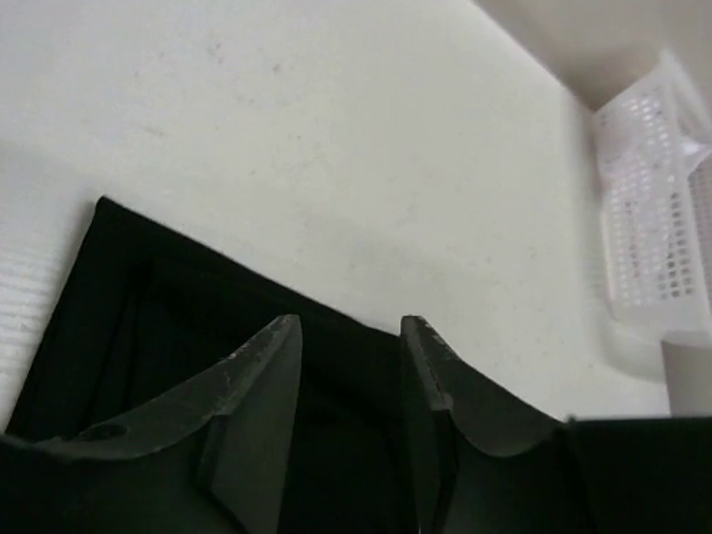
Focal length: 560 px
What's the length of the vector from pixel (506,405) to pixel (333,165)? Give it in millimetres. 291
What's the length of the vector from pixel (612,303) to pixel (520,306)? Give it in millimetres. 207
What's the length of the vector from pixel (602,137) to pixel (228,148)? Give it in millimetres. 544
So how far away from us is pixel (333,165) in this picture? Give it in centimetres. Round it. 36
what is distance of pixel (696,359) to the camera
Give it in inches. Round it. 29
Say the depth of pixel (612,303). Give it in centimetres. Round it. 63
